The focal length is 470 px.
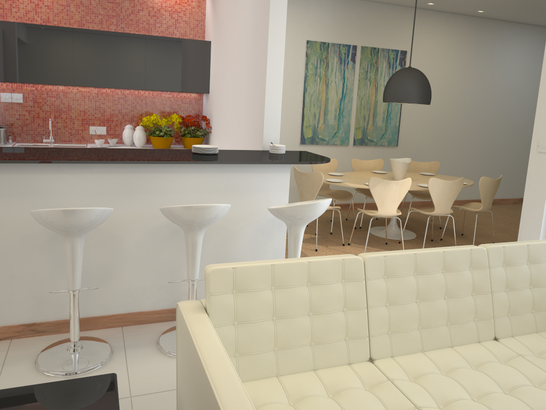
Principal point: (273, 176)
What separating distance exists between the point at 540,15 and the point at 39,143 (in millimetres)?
7549

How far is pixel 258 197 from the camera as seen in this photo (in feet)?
11.8

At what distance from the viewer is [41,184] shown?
3.05 m

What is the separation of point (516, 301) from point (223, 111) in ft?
12.2

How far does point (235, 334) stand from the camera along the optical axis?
80.9 inches

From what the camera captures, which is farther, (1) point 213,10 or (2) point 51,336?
(1) point 213,10

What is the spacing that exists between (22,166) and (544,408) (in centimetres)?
309

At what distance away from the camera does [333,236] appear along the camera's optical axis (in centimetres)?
597

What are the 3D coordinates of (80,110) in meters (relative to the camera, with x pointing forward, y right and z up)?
(5.91, -2.41, 0.84)

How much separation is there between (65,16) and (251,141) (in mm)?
3020

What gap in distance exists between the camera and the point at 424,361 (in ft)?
7.51

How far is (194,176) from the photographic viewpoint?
339 centimetres

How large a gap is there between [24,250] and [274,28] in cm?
259

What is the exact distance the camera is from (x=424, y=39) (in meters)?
7.50

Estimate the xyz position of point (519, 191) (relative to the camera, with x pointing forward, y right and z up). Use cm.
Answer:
(880, 460, -27)

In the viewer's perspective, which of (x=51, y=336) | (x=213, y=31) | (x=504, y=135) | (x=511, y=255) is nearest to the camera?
(x=511, y=255)

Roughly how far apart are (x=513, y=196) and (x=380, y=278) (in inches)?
296

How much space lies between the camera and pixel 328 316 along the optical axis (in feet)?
7.27

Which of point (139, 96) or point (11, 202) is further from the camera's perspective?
point (139, 96)

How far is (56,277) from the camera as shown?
3177 millimetres

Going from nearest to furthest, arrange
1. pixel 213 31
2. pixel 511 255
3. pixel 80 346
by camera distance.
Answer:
pixel 511 255 < pixel 80 346 < pixel 213 31

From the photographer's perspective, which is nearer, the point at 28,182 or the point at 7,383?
the point at 7,383

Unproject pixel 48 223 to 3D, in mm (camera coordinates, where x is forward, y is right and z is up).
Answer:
(2630, -1252, -258)
